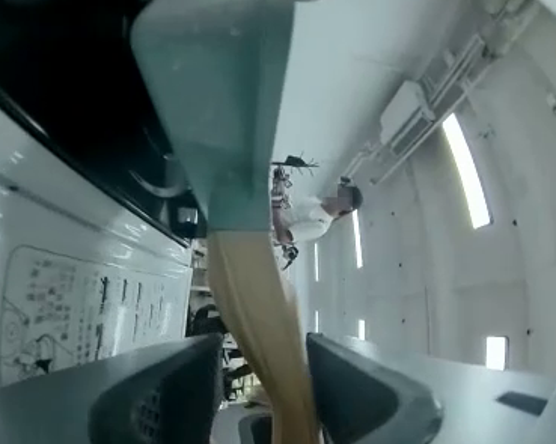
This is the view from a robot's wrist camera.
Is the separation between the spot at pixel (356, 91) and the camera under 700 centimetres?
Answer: yes
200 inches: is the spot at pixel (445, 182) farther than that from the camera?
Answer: no
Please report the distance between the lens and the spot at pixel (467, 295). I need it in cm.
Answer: 242.6 centimetres
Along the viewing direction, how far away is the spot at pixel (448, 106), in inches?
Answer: 98.8 inches
